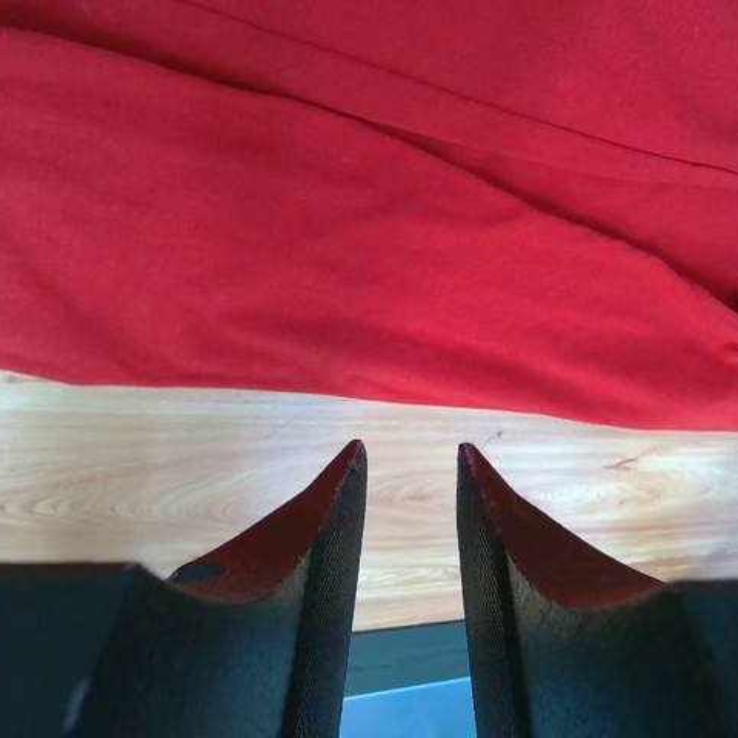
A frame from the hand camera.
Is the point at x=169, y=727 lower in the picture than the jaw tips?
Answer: Yes.
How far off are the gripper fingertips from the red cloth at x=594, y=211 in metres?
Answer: Roughly 0.142 metres.
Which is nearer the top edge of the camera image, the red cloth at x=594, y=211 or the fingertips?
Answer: The red cloth at x=594, y=211.
